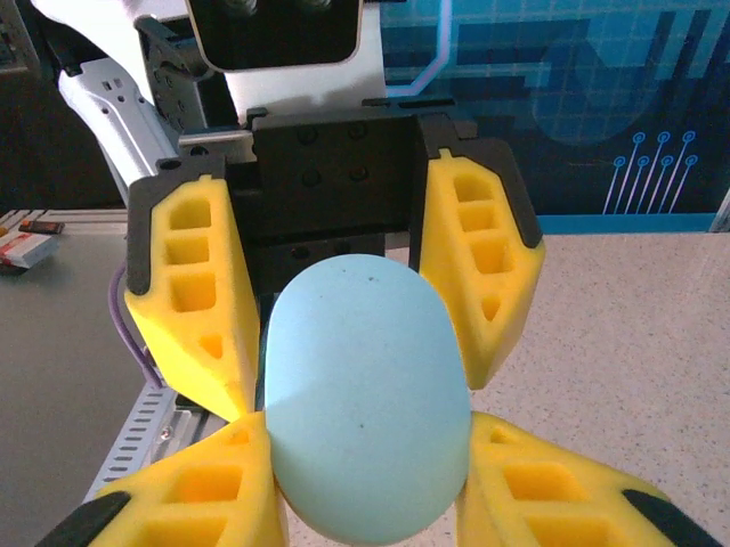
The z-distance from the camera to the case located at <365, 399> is 8.5 cm.
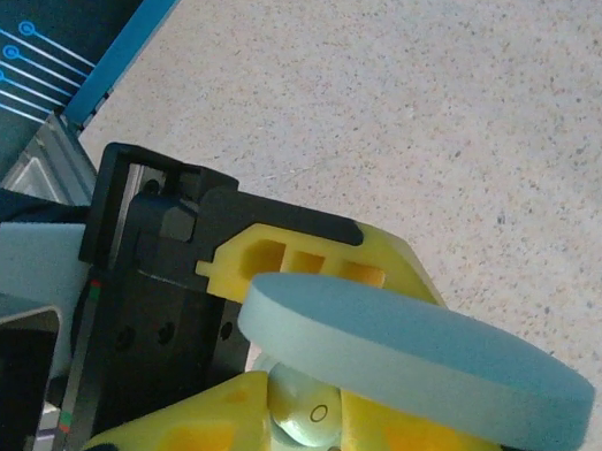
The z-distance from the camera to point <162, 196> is 13.7 cm.
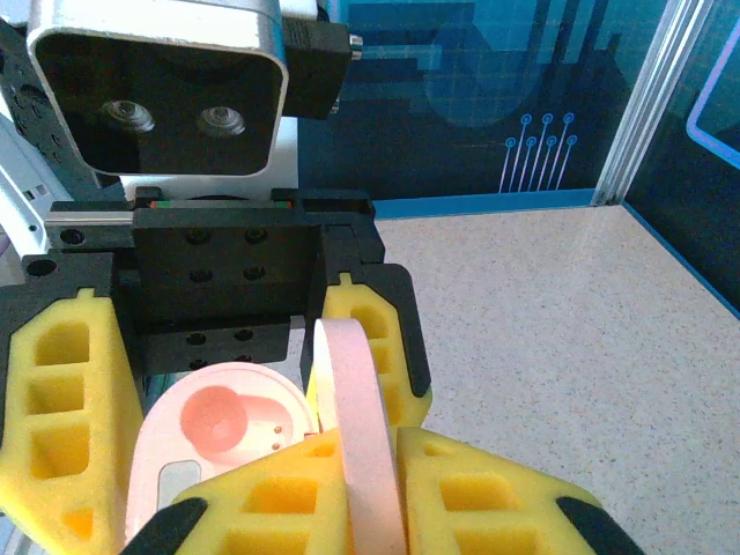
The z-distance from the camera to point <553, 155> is 79.7 cm.
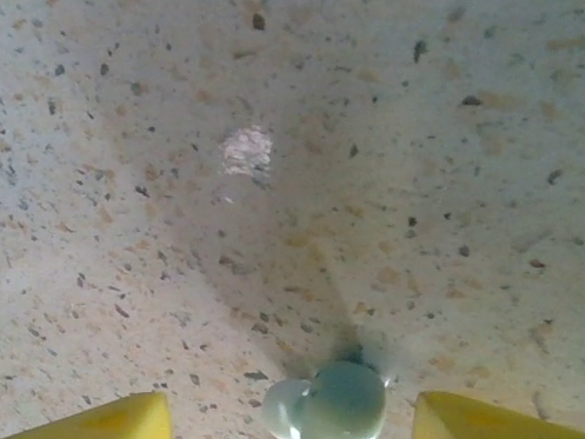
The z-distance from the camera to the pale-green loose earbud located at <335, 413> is 9.3 cm.
